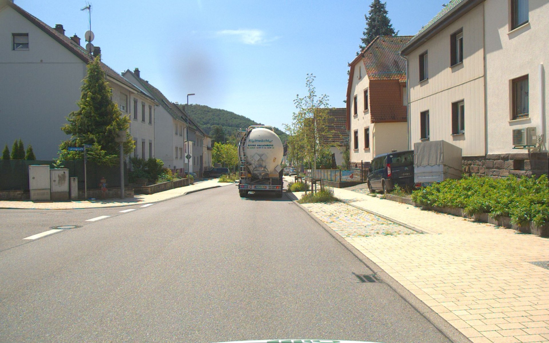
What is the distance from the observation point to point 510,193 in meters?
11.2

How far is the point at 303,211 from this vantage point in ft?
56.5

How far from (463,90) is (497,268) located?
1381cm

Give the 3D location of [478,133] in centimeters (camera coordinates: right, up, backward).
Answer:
(771, 131, -1783)

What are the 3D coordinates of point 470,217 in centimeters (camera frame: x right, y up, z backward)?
(518, -127, -1251)

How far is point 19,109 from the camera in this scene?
2713cm

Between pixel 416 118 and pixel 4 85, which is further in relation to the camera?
pixel 4 85

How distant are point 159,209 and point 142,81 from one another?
4197cm

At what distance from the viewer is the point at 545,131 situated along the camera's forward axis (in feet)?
45.4

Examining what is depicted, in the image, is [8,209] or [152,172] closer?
[8,209]

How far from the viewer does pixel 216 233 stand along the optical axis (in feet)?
35.9

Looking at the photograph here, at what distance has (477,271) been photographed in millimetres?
6570

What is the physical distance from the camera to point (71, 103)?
2725 centimetres

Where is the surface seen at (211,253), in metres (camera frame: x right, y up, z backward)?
(-1.23, -1.47, -8.44)

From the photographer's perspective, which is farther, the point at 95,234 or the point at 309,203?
the point at 309,203

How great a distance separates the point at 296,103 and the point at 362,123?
15910 mm

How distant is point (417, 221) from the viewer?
40.4 ft

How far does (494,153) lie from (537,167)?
8.42 ft

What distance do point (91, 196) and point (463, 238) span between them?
17808 mm

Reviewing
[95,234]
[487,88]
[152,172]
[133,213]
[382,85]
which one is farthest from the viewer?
[152,172]

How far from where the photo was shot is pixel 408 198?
1794 centimetres

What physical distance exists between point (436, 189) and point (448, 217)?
96.9 inches

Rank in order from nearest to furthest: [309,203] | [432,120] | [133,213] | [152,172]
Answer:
[133,213], [309,203], [432,120], [152,172]
